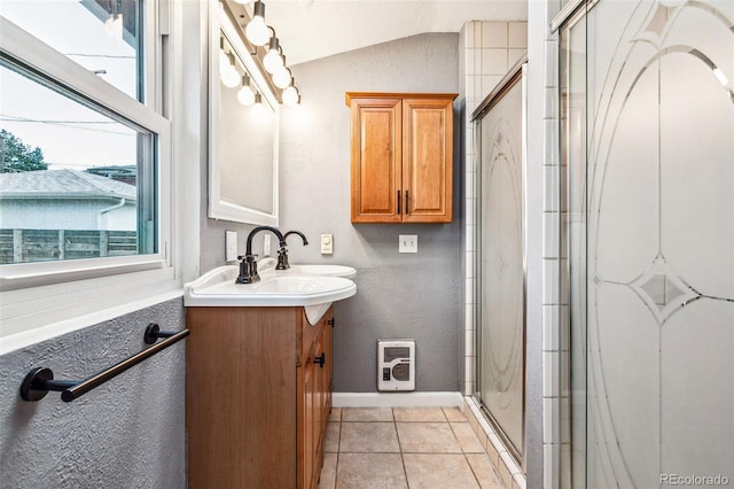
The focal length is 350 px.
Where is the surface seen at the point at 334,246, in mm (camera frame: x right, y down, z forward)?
(-213, 11, 2291)

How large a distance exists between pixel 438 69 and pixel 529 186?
147 cm

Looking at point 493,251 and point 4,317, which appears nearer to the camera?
point 4,317

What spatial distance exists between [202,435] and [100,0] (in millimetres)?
1234

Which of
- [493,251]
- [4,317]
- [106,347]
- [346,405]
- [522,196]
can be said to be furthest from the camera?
[346,405]

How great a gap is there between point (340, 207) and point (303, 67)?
3.07 feet

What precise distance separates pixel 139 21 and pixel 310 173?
1.32m

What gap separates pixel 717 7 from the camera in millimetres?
586

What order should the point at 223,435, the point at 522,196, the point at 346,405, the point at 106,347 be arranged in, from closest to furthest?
1. the point at 106,347
2. the point at 223,435
3. the point at 522,196
4. the point at 346,405

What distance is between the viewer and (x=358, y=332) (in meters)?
2.29

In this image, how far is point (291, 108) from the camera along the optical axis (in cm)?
228

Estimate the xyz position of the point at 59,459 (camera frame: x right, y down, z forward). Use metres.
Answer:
(-0.58, 0.41, 0.66)

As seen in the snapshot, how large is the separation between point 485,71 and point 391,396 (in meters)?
2.12

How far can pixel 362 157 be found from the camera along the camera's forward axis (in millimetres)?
2113

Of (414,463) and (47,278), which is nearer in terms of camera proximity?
(47,278)

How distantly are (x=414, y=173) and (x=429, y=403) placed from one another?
4.80 feet

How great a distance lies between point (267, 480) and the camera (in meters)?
1.09

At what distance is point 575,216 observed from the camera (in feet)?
3.33

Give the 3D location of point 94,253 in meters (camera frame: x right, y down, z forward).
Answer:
(-0.66, 0.02, 0.85)

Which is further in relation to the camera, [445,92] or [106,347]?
[445,92]

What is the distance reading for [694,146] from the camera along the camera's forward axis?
630 millimetres

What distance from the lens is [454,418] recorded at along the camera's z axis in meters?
2.12

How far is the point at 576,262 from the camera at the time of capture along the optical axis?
3.31 feet
